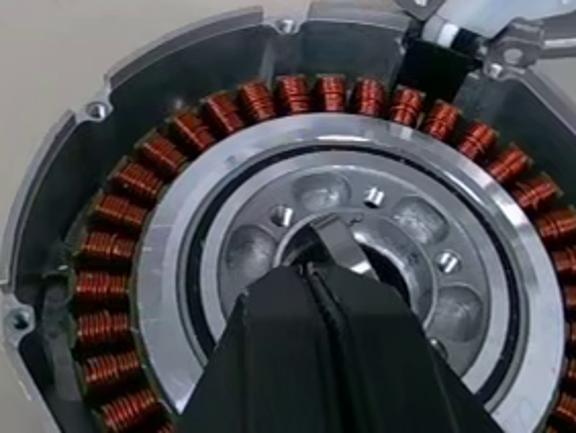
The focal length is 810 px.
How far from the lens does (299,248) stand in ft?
0.375

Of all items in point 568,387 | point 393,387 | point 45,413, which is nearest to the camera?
point 393,387

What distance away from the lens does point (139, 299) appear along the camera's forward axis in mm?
107

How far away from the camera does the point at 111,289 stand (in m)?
0.109

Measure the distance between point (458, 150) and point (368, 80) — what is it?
19 mm

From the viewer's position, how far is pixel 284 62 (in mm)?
133

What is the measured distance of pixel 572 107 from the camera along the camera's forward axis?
0.127 m

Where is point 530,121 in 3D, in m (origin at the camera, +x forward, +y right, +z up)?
(0.131, 0.038, 0.015)

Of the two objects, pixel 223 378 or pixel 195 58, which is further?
pixel 195 58

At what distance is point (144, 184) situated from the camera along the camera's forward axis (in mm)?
118

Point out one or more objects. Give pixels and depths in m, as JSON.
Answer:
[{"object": "motor housing", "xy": [182, 195], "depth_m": 0.116}]

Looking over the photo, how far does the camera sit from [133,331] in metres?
0.107

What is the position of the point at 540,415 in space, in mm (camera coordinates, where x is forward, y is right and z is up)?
(109, 33, -26)

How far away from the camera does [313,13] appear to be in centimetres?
13.2

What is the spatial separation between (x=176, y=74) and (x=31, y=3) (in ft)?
0.174

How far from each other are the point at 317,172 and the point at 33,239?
4.2 centimetres

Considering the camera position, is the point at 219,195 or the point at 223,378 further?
the point at 219,195
